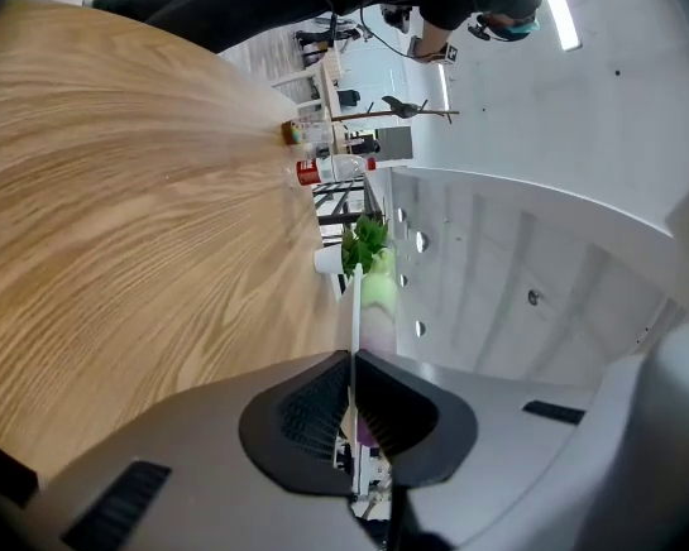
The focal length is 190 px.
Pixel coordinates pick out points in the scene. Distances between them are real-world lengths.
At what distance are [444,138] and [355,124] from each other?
8.340 ft

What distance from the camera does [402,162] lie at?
4498 mm

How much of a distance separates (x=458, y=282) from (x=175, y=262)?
19.725 ft

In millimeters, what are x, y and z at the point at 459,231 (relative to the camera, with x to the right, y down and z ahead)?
(3139, -1160, 4622)

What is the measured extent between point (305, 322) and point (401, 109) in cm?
140.5

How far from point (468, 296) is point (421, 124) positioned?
4.751m

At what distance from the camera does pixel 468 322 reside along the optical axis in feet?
15.309

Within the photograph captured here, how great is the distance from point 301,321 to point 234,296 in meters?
0.259

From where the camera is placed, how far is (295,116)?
19.05 inches

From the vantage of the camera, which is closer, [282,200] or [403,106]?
[282,200]

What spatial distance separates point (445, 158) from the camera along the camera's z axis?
4483 millimetres

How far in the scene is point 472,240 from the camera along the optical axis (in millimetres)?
4109

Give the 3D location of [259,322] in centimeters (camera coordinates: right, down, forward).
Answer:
(-14.0, 8.0, 30.1)

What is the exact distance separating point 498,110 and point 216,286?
467.5cm

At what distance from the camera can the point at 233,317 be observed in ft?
0.787

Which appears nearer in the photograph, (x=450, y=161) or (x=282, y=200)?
(x=282, y=200)

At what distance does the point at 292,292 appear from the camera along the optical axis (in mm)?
446

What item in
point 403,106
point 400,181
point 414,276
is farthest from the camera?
point 414,276

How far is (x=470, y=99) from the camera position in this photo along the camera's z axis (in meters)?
2.727

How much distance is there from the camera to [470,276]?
14.336 ft

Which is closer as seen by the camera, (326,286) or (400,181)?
(326,286)

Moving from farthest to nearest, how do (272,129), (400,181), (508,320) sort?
(400,181) → (508,320) → (272,129)

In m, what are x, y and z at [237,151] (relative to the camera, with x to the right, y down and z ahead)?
(-0.171, -0.192, 0.242)
